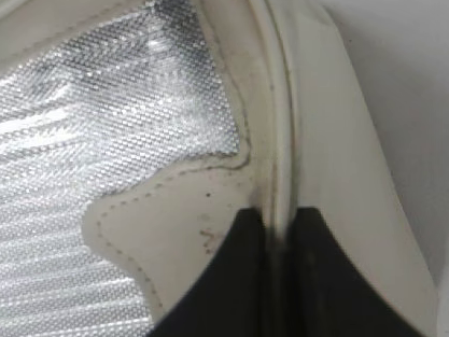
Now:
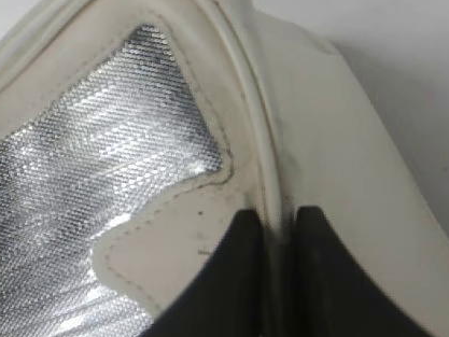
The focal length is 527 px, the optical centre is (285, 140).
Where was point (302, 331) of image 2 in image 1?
on the gripper
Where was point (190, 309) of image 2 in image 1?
on the gripper
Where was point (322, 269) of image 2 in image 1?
on the gripper
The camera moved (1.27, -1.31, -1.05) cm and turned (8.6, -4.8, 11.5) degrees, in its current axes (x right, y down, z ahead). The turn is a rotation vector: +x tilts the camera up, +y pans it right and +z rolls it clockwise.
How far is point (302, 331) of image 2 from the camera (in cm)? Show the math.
In image 1: it moves with the camera, so can't triangulate
Depth ≈ 10.2 cm
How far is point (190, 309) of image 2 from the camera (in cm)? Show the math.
In image 1: it moves with the camera, so can't triangulate
Depth ≈ 7.9 cm
